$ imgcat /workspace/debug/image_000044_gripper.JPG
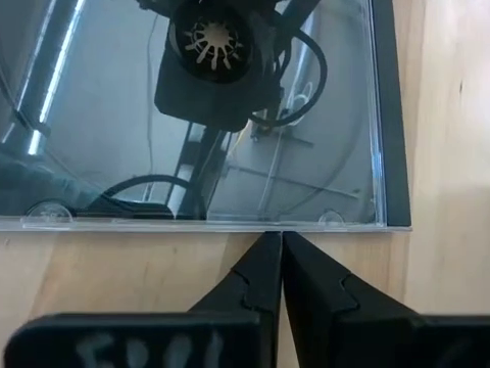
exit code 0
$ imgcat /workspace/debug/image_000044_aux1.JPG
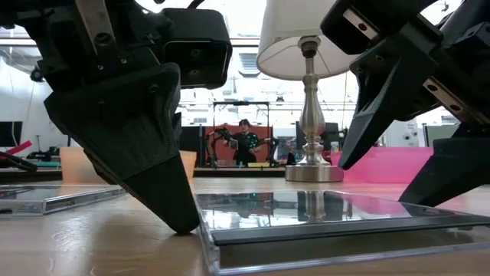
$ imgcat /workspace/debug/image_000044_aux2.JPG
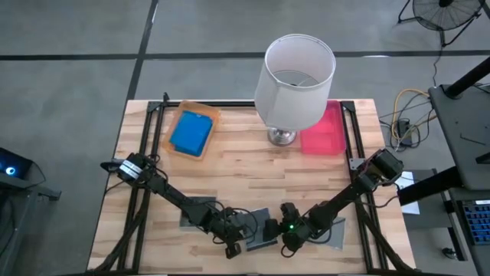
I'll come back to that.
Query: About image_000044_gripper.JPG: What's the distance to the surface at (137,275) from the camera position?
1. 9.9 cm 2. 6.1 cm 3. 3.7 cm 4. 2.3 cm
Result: 1. 9.9 cm
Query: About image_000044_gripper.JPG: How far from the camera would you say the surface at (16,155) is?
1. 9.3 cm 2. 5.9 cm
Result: 1. 9.3 cm
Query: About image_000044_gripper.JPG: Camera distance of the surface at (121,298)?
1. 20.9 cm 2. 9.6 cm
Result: 2. 9.6 cm
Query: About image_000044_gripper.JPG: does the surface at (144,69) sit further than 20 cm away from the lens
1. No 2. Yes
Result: 1. No
